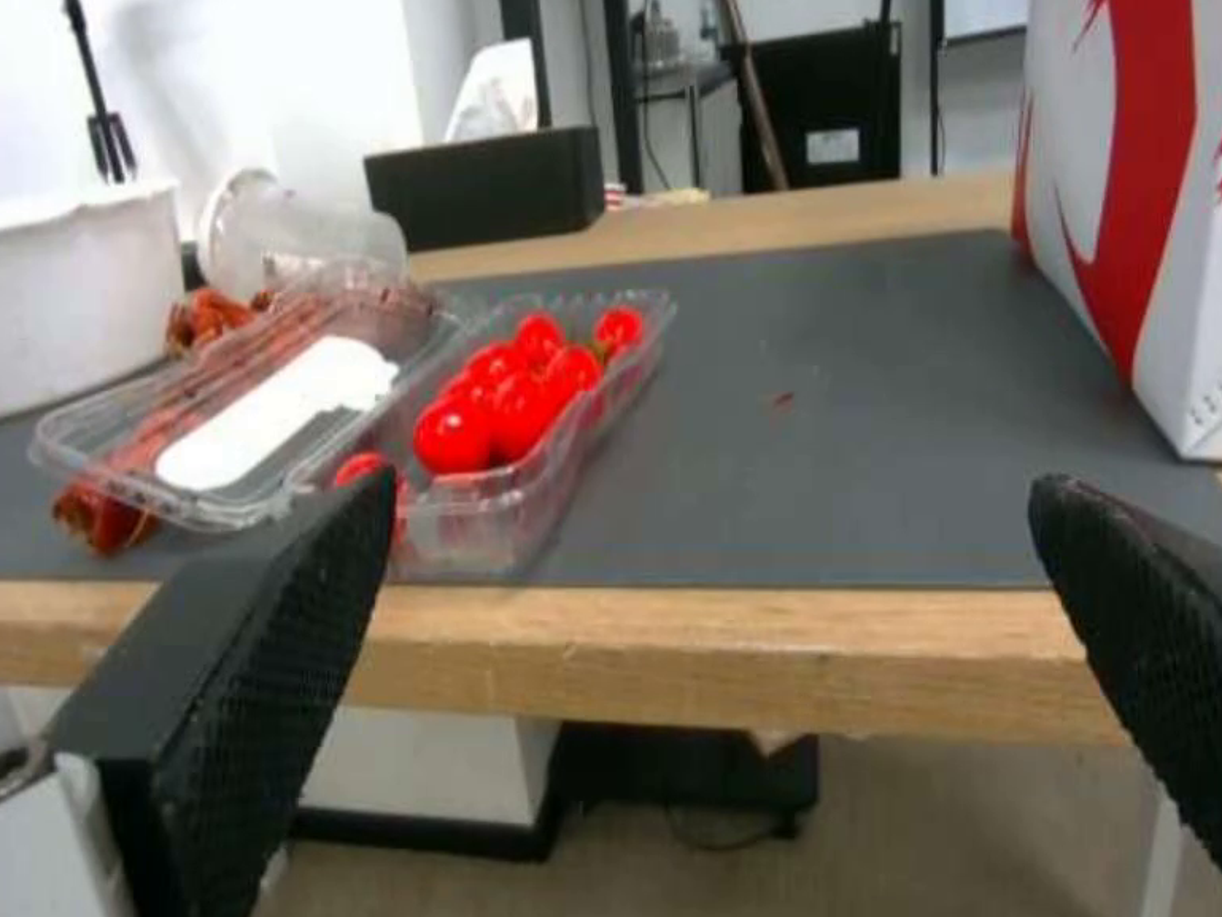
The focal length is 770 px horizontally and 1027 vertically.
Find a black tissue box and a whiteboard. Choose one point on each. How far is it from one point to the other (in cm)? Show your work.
Black tissue box: at (517, 186), depth ~ 77.6 cm
Whiteboard: at (978, 3), depth ~ 228.0 cm
Gap in the image plane ~ 137.3 cm
Depth gap = 228.0 - 77.6 = 150.4 cm
Straight-line distance = sqrt(gap in the image plane**2 + depth gap**2) = sqrt(137.3**2 + 150.4**2) = 203.6 cm
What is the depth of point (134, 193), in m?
0.559
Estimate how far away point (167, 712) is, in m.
0.073
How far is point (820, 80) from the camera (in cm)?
260.7
